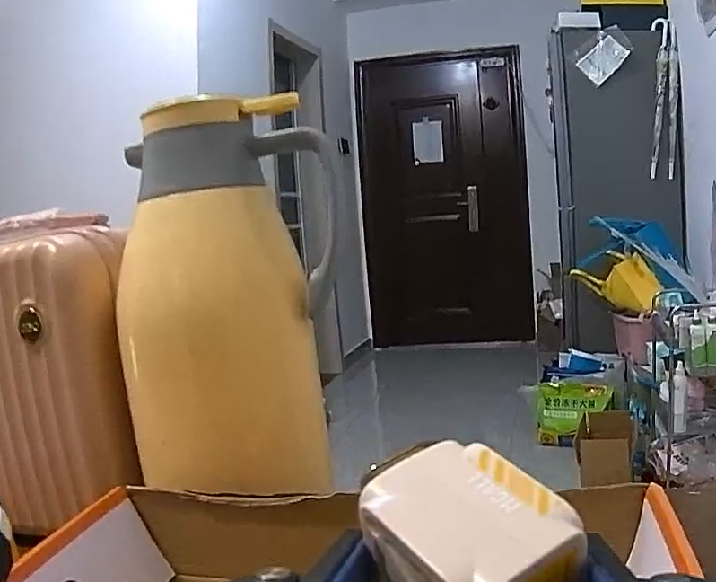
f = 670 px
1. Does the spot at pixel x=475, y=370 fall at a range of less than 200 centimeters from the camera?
No.
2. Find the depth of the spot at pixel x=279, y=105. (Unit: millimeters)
Close to 433 millimeters.
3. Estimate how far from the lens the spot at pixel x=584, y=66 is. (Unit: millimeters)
Roughly 2709 millimeters from the viewpoint.
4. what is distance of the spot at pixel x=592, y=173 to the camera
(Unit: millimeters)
About 2754 millimeters.
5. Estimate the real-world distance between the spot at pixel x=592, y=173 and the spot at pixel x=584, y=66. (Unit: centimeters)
It's about 49.1 centimeters.
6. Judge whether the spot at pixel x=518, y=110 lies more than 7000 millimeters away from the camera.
No.
